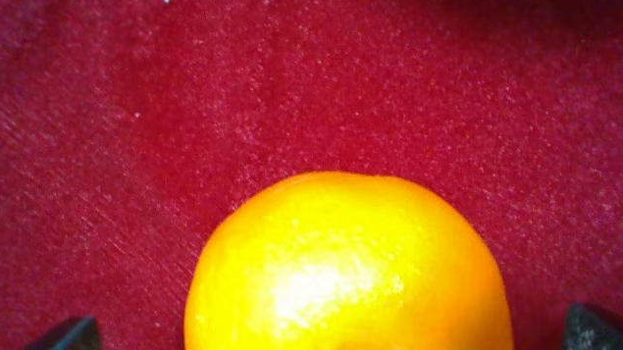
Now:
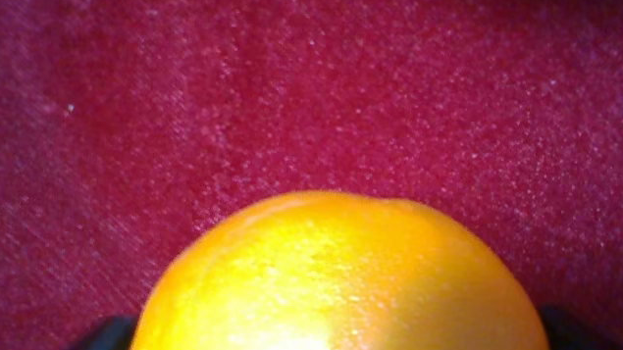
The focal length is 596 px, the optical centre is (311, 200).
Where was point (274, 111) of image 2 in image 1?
[291, 115]
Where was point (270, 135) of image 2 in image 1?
[288, 134]
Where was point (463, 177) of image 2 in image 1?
[441, 165]
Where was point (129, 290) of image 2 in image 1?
[179, 259]
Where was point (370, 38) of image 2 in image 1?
[364, 58]
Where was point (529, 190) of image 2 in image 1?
[494, 174]
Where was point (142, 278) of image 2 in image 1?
[190, 248]
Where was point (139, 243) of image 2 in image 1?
[188, 220]
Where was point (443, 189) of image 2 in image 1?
[426, 174]
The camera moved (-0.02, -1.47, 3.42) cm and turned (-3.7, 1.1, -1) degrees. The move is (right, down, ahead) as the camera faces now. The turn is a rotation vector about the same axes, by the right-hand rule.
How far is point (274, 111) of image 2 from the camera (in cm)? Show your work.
Match in image 1: (291, 115)
Lens distortion: small
Without the rotation = (291, 115) rotated by (3.7, -1.1, 1) degrees = (281, 75)
Parallax in y = 75 - 111 = -36 px
Pixels from centre = 75 - 200 = -125 px
Depth = (focal length * move down - pixels from centre * move ahead) / parallax = (596 * (-1.47) - (-125) * 3.42) / (-36) = (-876.12 - (-427.5)) / (-36) = -448.62 / (-36) = 12.5 cm
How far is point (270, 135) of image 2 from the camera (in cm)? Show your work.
Match in image 1: (288, 134)
Lens distortion: small
Without the rotation = (288, 134) rotated by (3.7, -1.1, 1) degrees = (278, 94)
Parallax in y = 94 - 135 = -41 px
Pixels from centre = 94 - 200 = -106 px
Depth = (focal length * move down - pixels from centre * move ahead) / parallax = (596 * (-1.47) - (-106) * 3.42) / (-41) = (-876.12 - (-362.52)) / (-41) = -513.6 / (-41) = 12.5 cm
